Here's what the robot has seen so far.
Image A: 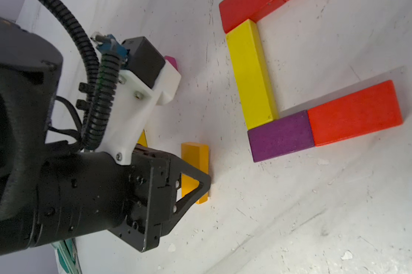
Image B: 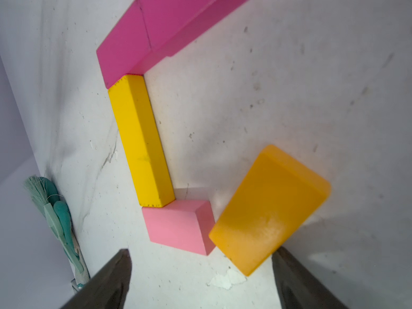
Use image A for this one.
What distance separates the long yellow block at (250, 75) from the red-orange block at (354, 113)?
3.8 inches
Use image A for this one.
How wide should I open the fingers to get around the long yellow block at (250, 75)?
1.2 inches
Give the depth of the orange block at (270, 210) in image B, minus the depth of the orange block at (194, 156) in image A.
-7.8 inches
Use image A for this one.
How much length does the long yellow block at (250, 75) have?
3.6 inches
